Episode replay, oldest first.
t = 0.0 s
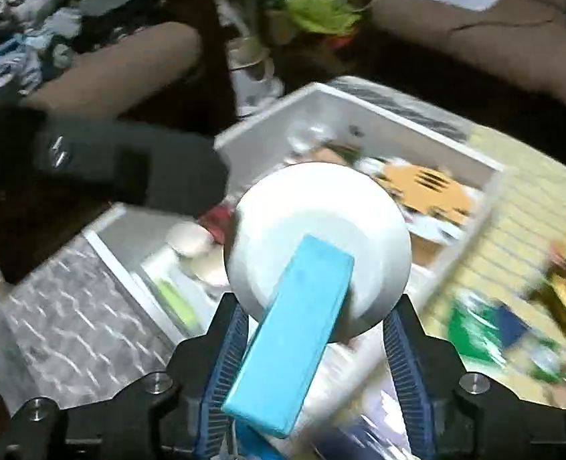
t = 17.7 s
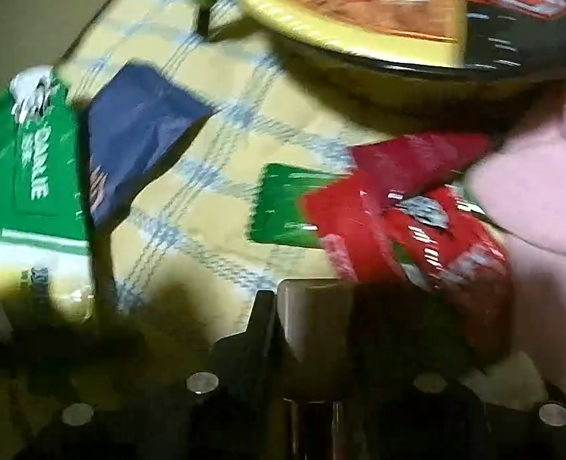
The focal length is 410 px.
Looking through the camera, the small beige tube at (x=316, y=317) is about 11 centimeters away.
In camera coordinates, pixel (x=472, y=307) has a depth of 12 centimeters.
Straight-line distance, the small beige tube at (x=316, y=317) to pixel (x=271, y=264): 4 centimeters.
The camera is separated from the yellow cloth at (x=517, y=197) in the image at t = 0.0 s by 55 centimeters.
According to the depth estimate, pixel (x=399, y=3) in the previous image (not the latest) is 113 centimeters from the camera.
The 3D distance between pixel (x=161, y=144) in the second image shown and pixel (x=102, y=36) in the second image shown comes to 11 centimeters.
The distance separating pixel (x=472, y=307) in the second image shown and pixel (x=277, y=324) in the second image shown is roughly 6 centimeters.
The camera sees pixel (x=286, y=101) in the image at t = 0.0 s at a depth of 58 centimeters.
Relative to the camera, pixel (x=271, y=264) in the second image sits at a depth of 14 centimeters.
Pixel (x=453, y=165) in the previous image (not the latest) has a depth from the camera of 50 centimeters.
